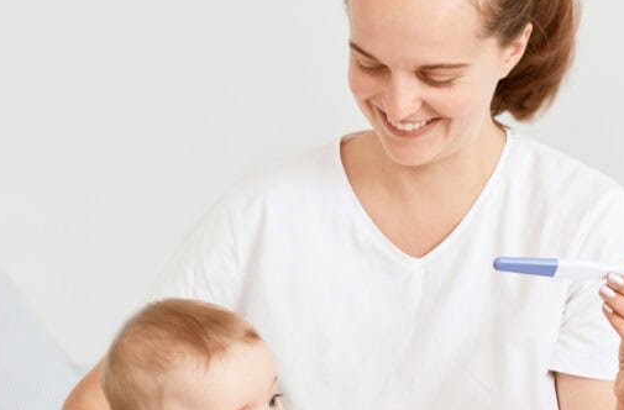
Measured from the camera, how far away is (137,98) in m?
3.19

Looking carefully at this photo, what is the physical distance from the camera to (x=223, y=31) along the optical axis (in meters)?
3.18

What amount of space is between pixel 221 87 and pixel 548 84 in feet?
5.57

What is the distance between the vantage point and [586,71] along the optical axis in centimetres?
275

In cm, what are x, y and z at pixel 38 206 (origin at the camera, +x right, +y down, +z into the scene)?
(-58, 0, 315)

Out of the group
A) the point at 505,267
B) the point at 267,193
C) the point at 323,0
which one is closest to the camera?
the point at 505,267

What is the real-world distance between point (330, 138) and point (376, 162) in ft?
5.16

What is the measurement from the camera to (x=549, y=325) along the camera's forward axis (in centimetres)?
141

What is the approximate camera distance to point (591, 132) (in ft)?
9.01

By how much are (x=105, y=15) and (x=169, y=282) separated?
5.89 feet

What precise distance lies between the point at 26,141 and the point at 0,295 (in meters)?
0.55

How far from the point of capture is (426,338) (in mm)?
1431

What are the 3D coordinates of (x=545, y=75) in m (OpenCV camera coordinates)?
(0.24, -0.13, 1.55)

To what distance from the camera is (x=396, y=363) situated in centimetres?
144

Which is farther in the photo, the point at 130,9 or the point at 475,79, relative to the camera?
the point at 130,9

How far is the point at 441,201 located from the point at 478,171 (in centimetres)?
5

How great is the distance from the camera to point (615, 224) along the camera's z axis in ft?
4.67

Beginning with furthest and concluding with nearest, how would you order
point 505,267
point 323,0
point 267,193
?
point 323,0
point 267,193
point 505,267

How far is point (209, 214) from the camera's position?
1.52m

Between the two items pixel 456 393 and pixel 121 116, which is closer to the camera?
pixel 456 393

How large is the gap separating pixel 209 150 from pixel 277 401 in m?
1.92

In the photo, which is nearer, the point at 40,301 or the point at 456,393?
the point at 456,393

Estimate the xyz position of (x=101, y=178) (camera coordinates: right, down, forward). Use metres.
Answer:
(-0.45, -0.06, 3.19)
